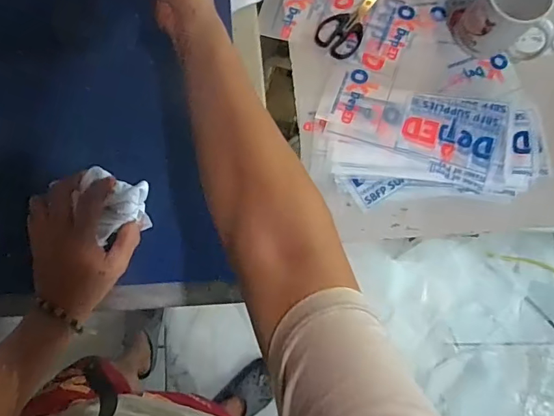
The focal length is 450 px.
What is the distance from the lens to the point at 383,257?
53.20 inches

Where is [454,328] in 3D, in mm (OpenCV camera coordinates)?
(498, 345, 1387)

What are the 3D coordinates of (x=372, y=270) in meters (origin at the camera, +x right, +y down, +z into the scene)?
(0.267, 0.180, 1.356)

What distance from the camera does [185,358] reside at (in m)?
1.306

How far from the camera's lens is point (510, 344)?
137.8 centimetres

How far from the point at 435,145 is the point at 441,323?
2.898ft

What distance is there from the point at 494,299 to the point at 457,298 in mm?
101

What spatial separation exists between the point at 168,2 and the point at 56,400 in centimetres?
57.4

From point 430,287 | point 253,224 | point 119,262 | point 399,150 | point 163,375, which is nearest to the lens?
point 253,224

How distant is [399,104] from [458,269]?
0.871 metres

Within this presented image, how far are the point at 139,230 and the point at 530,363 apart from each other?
1284 millimetres

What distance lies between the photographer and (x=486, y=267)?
1.402 m

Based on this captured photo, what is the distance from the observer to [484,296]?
4.603 feet

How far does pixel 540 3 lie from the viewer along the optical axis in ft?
2.048

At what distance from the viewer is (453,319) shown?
4.564 feet

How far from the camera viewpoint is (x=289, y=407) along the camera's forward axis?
278 mm

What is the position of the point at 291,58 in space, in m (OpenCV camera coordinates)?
(0.019, -0.222, 0.673)

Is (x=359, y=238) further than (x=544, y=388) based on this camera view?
No

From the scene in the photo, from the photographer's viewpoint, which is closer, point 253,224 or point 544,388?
point 253,224

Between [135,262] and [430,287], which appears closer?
[135,262]

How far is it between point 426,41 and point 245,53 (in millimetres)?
265

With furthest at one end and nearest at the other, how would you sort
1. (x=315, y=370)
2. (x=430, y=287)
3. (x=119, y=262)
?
(x=430, y=287) > (x=119, y=262) > (x=315, y=370)

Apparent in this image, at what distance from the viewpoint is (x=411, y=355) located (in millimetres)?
1363
